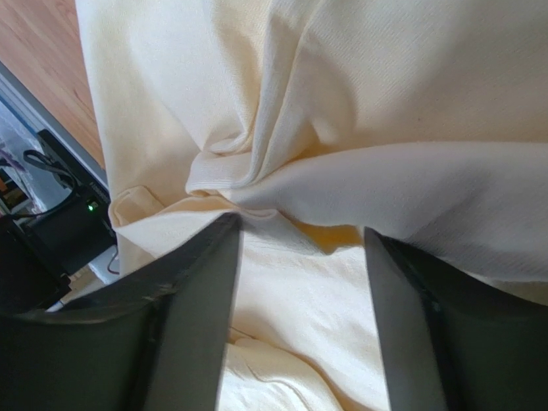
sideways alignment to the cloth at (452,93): Right: 37 mm
